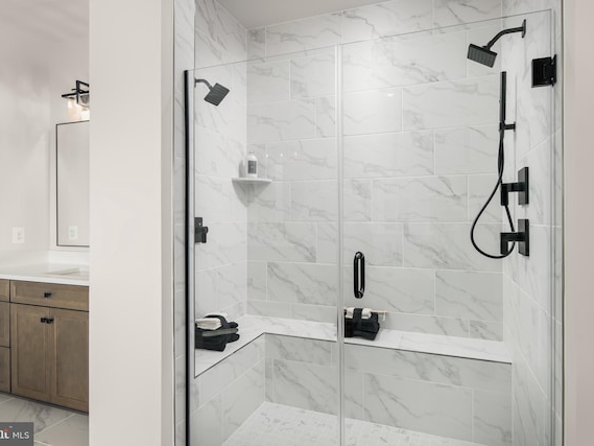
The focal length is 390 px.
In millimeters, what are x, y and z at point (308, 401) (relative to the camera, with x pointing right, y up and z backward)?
(47, -733, -1589)

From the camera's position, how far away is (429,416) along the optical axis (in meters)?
1.47

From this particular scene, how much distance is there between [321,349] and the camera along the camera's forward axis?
5.21 feet

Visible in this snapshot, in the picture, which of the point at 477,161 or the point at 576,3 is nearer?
the point at 576,3

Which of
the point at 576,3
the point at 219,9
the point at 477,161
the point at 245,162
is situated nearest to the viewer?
the point at 576,3

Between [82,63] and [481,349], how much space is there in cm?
344

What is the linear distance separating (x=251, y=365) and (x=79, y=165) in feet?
7.83

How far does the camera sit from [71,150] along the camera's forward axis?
3150 millimetres

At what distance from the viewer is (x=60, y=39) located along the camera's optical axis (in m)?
3.14

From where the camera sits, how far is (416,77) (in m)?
1.46

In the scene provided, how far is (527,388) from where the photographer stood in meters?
1.37

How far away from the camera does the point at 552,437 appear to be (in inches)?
49.8

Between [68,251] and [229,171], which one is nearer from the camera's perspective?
[229,171]

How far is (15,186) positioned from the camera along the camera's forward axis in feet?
9.79

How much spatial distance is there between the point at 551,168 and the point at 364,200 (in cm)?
63

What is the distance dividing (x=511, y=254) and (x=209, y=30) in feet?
6.53

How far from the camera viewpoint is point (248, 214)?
1.69 m

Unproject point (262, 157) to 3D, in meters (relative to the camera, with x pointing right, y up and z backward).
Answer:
(-0.15, 0.28, -1.66)

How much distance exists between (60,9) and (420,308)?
3.12 meters

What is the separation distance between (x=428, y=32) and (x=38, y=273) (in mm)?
2835

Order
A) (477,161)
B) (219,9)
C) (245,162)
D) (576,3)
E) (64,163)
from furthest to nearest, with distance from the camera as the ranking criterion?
1. (64,163)
2. (219,9)
3. (245,162)
4. (477,161)
5. (576,3)

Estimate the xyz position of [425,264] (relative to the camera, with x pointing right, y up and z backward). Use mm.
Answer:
(499, -162, -1505)
